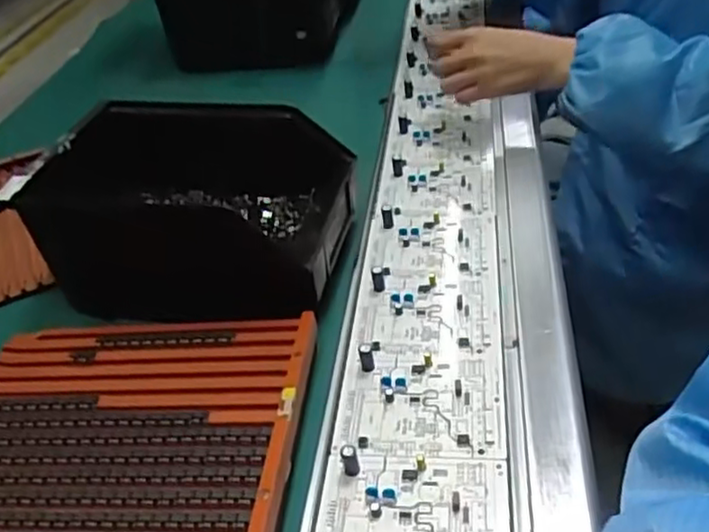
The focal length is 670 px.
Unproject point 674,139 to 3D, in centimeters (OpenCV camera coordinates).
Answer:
(29.6, -11.7, 61.6)

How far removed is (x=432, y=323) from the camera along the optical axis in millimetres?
515

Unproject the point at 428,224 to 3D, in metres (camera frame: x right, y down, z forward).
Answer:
(0.067, -0.037, 0.608)

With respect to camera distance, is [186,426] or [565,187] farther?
[565,187]

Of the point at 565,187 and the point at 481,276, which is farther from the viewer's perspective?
the point at 565,187

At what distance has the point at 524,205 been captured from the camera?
1.959 feet

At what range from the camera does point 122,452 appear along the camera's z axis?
1.344ft

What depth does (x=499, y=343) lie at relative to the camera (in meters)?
0.49

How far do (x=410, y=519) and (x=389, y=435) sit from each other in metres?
0.06

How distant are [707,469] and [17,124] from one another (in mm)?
1239

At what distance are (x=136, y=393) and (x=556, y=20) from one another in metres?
0.92

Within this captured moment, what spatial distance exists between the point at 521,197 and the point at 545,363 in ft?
0.65

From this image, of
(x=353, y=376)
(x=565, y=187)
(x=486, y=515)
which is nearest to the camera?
(x=486, y=515)

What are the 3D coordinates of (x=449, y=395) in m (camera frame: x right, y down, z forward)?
(0.066, 0.088, 0.459)

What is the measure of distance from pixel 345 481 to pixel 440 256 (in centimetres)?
22.5

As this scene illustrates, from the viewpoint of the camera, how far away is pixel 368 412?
459mm

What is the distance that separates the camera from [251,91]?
35.98 inches

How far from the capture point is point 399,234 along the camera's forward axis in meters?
0.59

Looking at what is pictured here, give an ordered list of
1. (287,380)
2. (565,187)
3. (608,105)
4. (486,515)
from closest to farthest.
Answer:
(486,515)
(287,380)
(608,105)
(565,187)

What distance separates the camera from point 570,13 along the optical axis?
108.2 cm

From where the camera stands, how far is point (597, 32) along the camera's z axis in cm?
62.8

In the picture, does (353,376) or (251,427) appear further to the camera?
(353,376)

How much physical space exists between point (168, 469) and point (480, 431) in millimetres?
194
